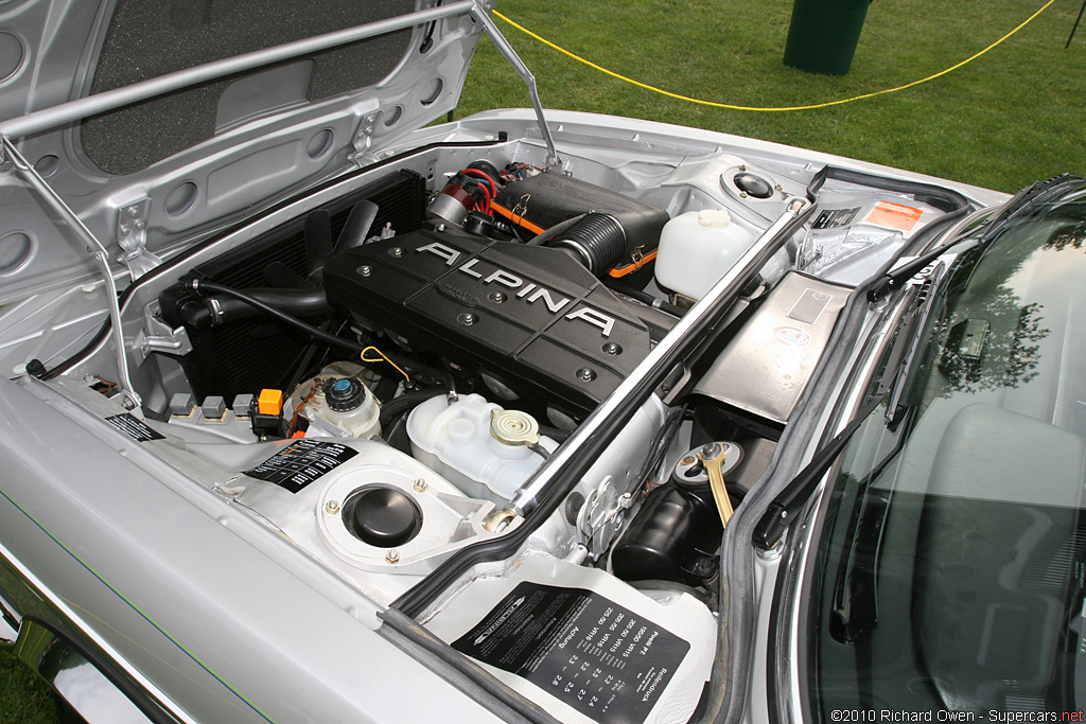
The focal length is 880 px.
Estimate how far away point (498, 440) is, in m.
1.294
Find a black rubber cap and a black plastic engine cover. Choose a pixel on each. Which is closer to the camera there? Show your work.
Black rubber cap: at (382, 516), depth ≈ 115.2 cm
Black plastic engine cover: at (496, 310), depth ≈ 146.9 cm
Compare the depths: 115.2 < 146.9
Answer: black rubber cap
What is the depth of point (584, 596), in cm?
112.2
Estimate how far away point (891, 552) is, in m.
1.080
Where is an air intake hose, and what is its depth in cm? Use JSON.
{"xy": [594, 241], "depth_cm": 166.2}
